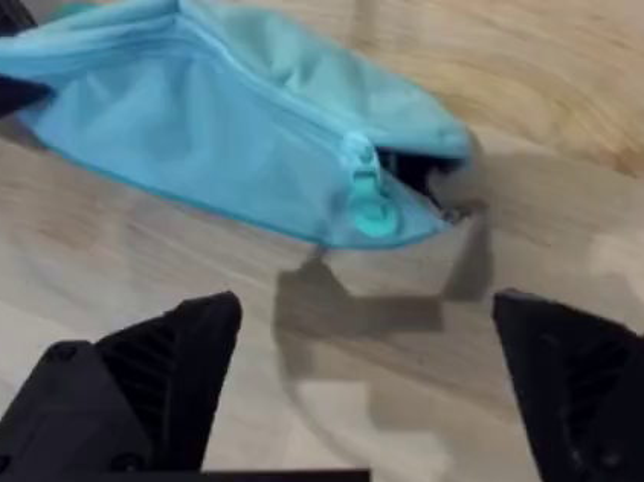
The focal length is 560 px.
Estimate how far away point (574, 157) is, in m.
0.277
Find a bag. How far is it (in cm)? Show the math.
Pixel: (211, 106)
Edge pixels: (12, 36), (428, 172)
Span in the image = sqrt((428 - 12)**2 + (172 - 36)**2) = 438 px
Real span ~ 17.3 cm
Depth = focal length * real span / span in the image = 560 * 17.3 / 438 = 22.1 cm
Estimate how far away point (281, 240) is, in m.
0.301
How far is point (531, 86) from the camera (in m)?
0.276
